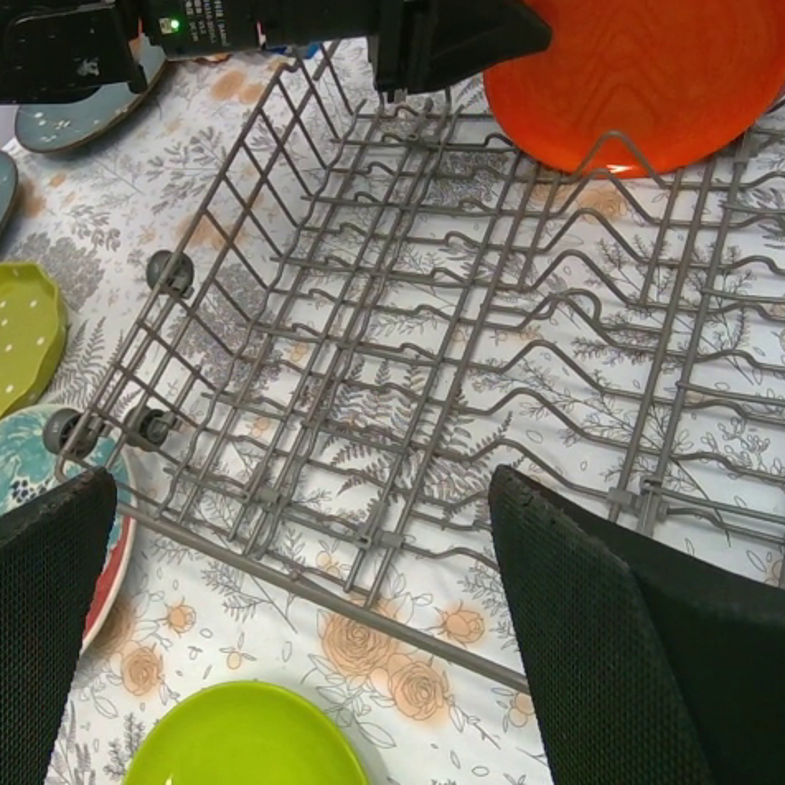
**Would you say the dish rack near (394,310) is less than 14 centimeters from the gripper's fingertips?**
no

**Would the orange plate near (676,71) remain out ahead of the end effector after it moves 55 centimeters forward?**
no

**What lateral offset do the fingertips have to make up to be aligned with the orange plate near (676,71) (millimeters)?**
202 millimeters to the right

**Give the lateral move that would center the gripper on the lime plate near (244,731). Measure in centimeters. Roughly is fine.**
3 centimeters to the left

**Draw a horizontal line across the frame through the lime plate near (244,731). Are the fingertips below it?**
no

